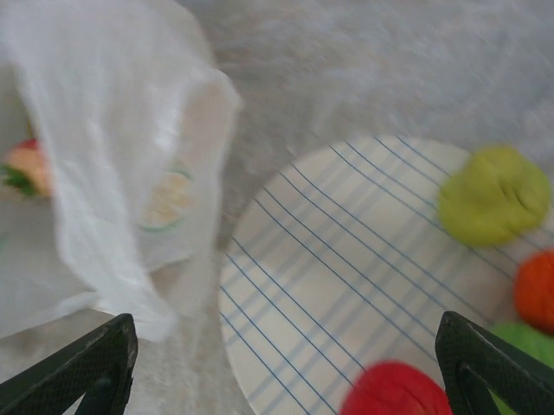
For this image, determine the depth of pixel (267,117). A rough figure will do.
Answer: 34 cm.
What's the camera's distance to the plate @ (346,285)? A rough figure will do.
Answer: 25 cm.
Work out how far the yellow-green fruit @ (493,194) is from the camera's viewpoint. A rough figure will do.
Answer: 19 cm.
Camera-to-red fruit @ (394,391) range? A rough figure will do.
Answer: 17 cm.
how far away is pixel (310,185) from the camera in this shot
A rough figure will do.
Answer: 29 cm.
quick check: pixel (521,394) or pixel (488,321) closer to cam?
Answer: Pixel (521,394).
